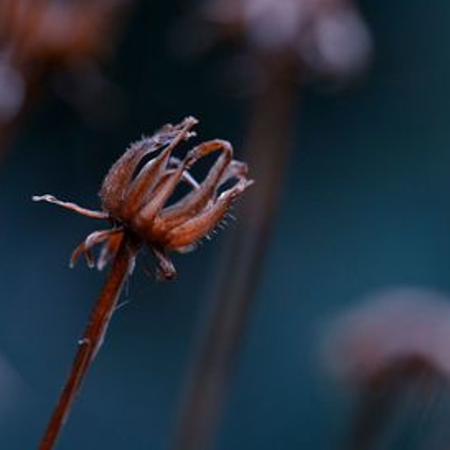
> Tell me the distance from the viewpoint to the brown seed pod at (154, 193). (Unit: centimeters) Tell me briefly.
Approximately 14.3 centimeters.
> Tell me the distance from the viewpoint to the point at (178, 233). (Unit: centimeters) Tell me briefly.
Approximately 14.3 centimeters.
> Tell me the distance from the viewpoint to the curled petal at (154, 170). (Unit: centimeters) Tell me briefly.
Approximately 14.3 centimeters.
> Tell me the distance from the viewpoint to the blurred seed head at (419, 340). (Unit: centimeters) Tell me briefly.
Approximately 22.5 centimeters.
